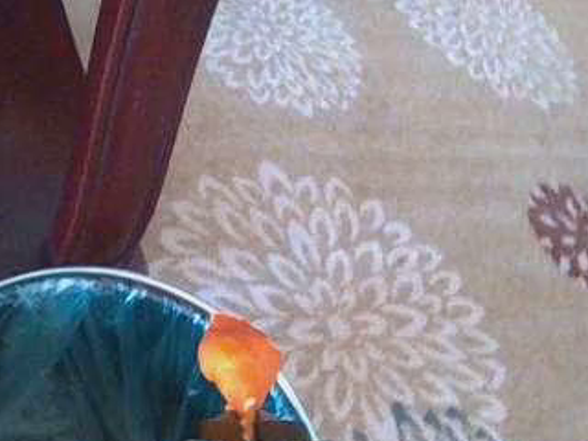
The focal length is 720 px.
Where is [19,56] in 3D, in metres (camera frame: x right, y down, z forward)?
(-0.274, -0.165, 0.702)

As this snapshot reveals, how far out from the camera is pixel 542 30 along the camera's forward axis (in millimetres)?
1487

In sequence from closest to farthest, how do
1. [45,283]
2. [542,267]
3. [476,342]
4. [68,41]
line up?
[45,283]
[68,41]
[476,342]
[542,267]

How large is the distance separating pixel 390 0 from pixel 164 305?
3.285 feet

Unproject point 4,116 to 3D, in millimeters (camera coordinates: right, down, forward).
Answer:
(-269, -97, 651)

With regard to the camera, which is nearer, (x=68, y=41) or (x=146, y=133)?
(x=146, y=133)

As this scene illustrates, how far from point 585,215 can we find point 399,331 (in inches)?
18.95

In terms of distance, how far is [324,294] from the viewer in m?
0.80

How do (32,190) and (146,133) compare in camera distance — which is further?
(32,190)

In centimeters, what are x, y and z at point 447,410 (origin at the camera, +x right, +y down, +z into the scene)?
(16.4, 20.6, 78.4)

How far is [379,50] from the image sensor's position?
3.787 feet

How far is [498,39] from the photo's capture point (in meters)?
1.37

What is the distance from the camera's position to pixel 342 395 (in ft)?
2.39

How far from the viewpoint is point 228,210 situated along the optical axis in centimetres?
80.0

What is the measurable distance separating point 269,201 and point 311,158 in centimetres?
11.0

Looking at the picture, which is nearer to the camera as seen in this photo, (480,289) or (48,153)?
(48,153)

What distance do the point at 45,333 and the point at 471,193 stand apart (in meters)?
0.77

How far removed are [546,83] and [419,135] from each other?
411 millimetres

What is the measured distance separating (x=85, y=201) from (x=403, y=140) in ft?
1.95

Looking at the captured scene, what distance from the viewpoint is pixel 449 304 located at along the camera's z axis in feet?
2.90

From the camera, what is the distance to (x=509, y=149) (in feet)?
3.81

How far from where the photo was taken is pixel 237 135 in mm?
881

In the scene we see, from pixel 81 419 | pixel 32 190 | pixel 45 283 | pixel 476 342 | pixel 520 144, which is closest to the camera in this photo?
pixel 45 283
